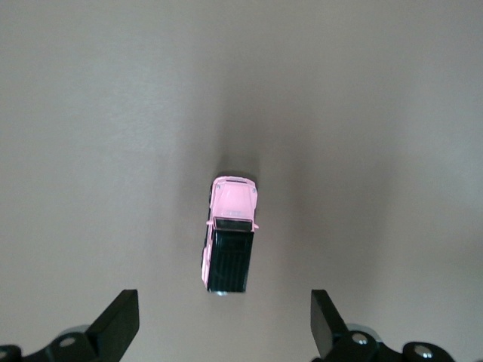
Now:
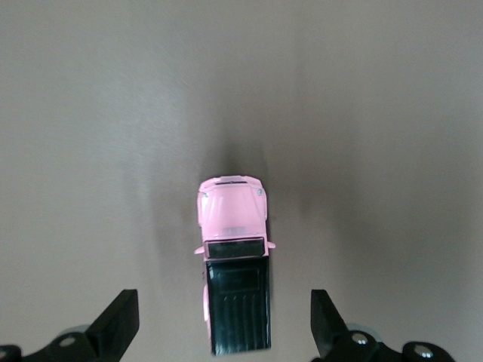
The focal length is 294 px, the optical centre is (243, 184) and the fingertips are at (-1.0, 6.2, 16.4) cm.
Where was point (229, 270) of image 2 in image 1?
[227, 237]
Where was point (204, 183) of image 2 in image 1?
[218, 178]
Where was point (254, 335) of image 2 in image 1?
[236, 281]
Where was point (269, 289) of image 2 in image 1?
[250, 253]
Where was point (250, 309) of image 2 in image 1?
[237, 264]
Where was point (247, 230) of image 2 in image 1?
[242, 214]
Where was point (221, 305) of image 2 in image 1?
[219, 259]
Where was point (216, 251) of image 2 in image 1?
[220, 224]
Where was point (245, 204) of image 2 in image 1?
[243, 197]
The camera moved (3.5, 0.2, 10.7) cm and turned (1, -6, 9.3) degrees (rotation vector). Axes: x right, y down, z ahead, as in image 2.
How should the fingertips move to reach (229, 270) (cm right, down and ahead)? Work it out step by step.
In image 1: (227, 237)
Lens distortion: small
Corrected for the turn = (227, 237) rotated by (-1, 6, -9.3) degrees = (267, 242)
Parallax in x = 267 − 229 = 38 px
Pixels from centre = 267 − 243 = 24 px
Depth = (focal length × move right − pixels from centre × move ahead) ÷ parallax = (294 × 3.5 − 24 × 10.7) ÷ 38 = (1029 − 256.8) ÷ 38 = 772.2 ÷ 38 = 20.3 cm
Right of the camera = (x − centre x) × depth ÷ focal length = (229 − 243) × 20.3 ÷ 294 = -1.0 cm
Down from the camera = (y − centre y) × depth ÷ focal length = (270 − 184) × 20.3 ÷ 294 = 5.9 cm
From the fingertips = (right, down, depth) − fingertips = (-1.0, 5.9, 20.3) − (-1.0, 6.2, 16.4) = (0.0, -0.3, 3.9) cm
Between the fingers? no
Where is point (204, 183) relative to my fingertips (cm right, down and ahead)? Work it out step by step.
In image 1: (218, 178)
Lens distortion: small
Corrected for the turn = (218, 178) rotated by (-1, 6, -9.3) degrees = (248, 185)
Parallax in x = 248 − 204 = 44 px
Pixels from centre = 248 − 243 = 5 px
Depth = (focal length × move right − pixels from centre × move ahead) ÷ parallax = (294 × 3.5 − 5 × 10.7) ÷ 44 = (1029 − 53.5) ÷ 44 = 975.5 ÷ 44 = 22.2 cm
Right of the camera = (x − centre x) × depth ÷ focal length = (204 − 243) × 22.2 ÷ 294 = -2.9 cm
Down from the camera = (y − centre y) × depth ÷ focal length = (183 − 184) × 22.2 ÷ 294 = -0.1 cm
From the fingertips = (right, down, depth) − fingertips = (-2.9, -0.1, 22.2) − (-1.0, 6.2, 16.4) = (-1.9, -6.3, 5.8) cm
Between the fingers? no
